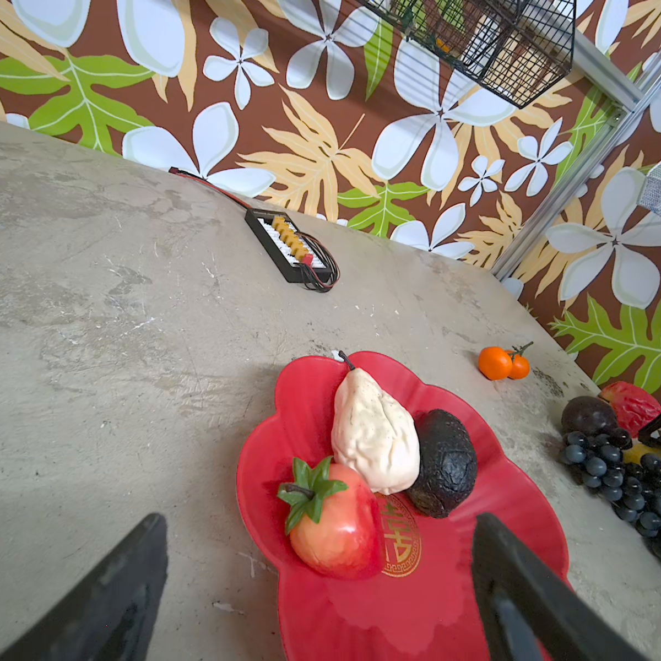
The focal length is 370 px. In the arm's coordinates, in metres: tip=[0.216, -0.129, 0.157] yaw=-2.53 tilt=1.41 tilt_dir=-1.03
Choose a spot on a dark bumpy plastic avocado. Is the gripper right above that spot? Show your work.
Dark bumpy plastic avocado: pixel (442, 487)
Going straight down, the gripper lands: below the image
Gap right in the image ≈ 0.152 m
Gap up in the image ≈ 0.110 m
Image right, in the arm's axes = (cos(yaw), sin(yaw)) = (cos(-2.53), sin(-2.53)) = (-0.819, -0.574)
Image up, in the arm's axes = (-sin(yaw), cos(yaw)) = (0.574, -0.819)
Move = gap right × image right + gap up × image up = 0.152 × (-0.819, -0.574) + 0.110 × (0.574, -0.819) = (-0.061, -0.177) m
Target = tip + move = (0.216, -0.129) + (-0.061, -0.177) = (0.155, -0.306) m
Length of the move = √((-0.061)² + (-0.177)²) = 0.187 m
Lined up (within 0.02 m)? 0.187 ≥ 0.02, so no
